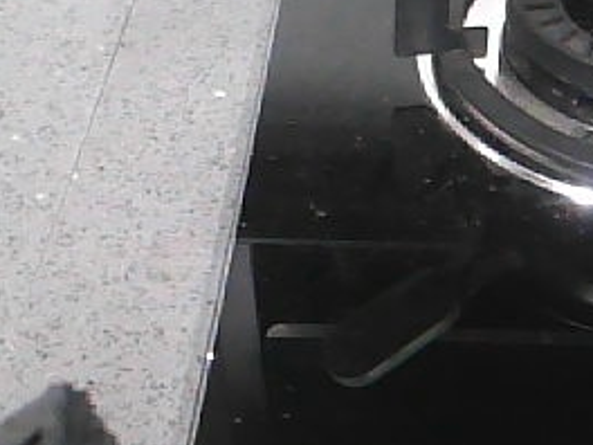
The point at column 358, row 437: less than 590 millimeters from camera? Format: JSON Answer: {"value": true}
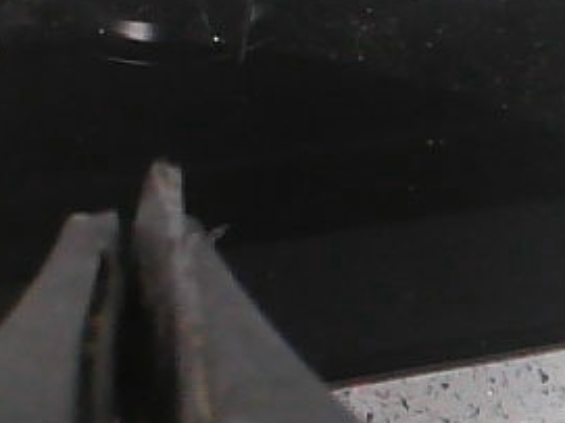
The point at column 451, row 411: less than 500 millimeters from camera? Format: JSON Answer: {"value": true}
